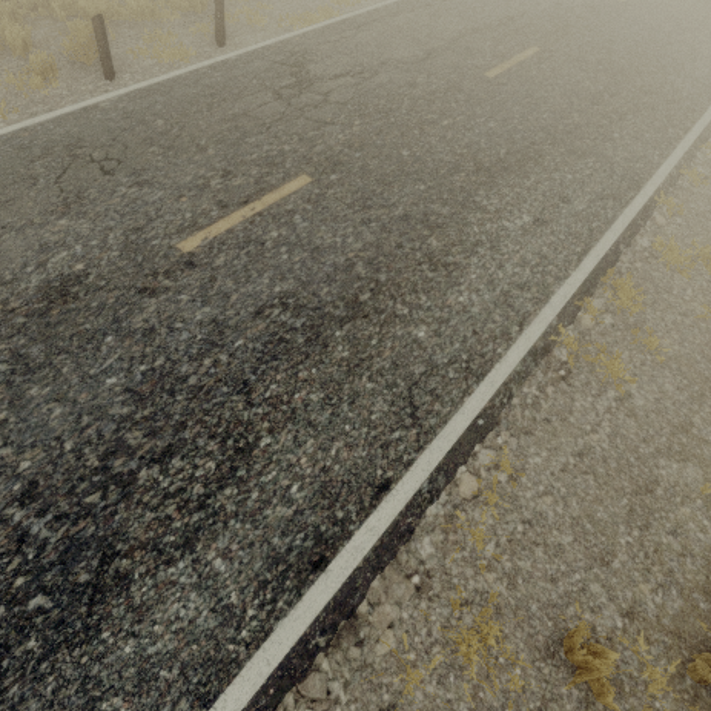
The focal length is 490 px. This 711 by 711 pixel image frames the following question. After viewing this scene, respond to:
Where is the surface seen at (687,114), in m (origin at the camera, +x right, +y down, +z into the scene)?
(6.64, -4.90, 10.05)

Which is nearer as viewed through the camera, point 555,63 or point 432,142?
point 432,142

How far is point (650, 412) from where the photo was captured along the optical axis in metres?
5.93

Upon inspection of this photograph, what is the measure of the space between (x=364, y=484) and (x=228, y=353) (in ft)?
6.08

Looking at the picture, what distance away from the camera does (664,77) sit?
1082 centimetres

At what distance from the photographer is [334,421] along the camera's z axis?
192 inches

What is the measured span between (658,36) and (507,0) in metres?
3.79

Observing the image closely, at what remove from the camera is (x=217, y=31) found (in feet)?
28.7

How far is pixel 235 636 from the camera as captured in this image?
382 centimetres

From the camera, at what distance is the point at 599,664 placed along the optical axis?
13.7 ft

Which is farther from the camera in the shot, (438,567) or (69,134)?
(69,134)

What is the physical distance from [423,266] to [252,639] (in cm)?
434

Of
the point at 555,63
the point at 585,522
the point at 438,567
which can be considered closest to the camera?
the point at 438,567

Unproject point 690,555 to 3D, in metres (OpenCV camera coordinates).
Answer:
(3.08, 1.82, 5.09)

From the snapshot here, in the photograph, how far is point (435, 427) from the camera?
5100 mm

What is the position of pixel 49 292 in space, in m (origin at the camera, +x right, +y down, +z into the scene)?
(-3.27, -0.68, 4.95)

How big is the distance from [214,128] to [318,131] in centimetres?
163

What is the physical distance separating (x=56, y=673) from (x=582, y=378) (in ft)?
18.6

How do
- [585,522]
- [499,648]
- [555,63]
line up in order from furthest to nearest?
[555,63], [585,522], [499,648]

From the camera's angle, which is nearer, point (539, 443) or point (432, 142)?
point (539, 443)

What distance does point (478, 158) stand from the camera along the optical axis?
7.75 meters

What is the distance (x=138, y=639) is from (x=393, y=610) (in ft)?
6.47

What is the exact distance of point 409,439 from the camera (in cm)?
496
